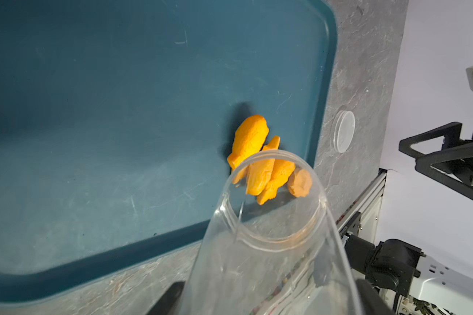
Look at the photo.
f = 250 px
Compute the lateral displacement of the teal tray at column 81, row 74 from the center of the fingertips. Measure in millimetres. left by 92
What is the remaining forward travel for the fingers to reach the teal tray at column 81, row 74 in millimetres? 66
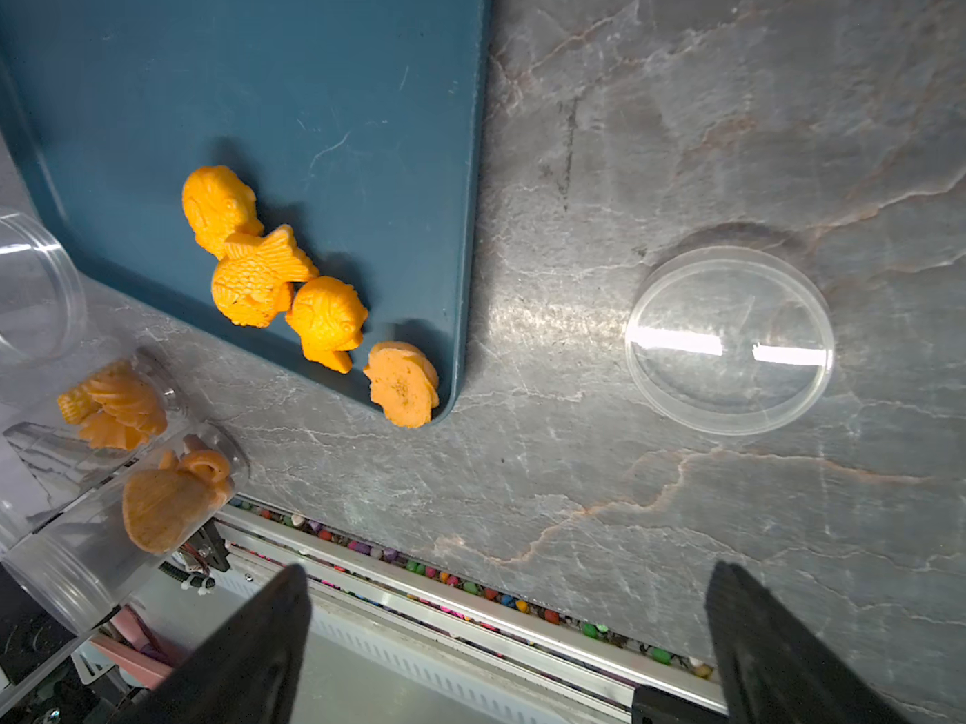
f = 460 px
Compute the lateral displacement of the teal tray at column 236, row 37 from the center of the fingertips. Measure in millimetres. left by 114
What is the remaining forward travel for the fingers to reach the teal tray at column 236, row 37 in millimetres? 159
